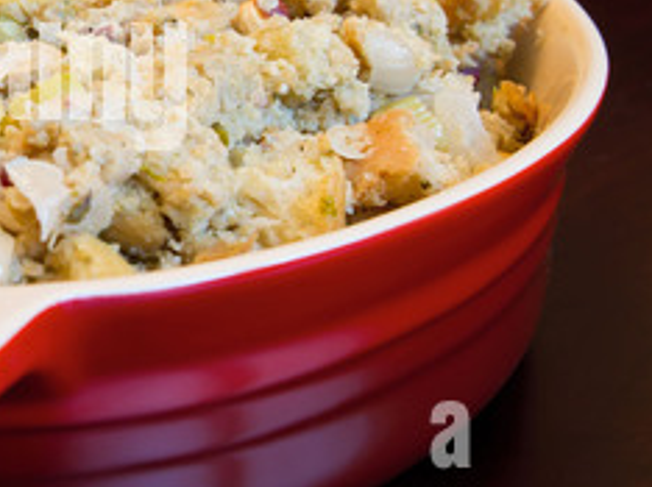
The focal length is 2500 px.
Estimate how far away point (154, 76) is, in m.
0.522
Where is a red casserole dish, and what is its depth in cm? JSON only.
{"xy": [20, 352], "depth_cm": 44.3}
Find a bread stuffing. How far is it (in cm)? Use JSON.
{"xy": [34, 76], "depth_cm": 53.1}
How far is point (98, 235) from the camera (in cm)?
49.5
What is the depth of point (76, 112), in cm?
49.9
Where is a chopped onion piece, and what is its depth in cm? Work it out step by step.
Position in the image: (40, 190)
Opposite edges: (20, 157), (57, 229)
Span in the image = √((57 - 20)² + (229 - 157)²) = 81 px
Actual span ≈ 1.6 cm
Depth = focal length · actual span / span in the image = 2500 · 1.6 / 81 = 49.4 cm
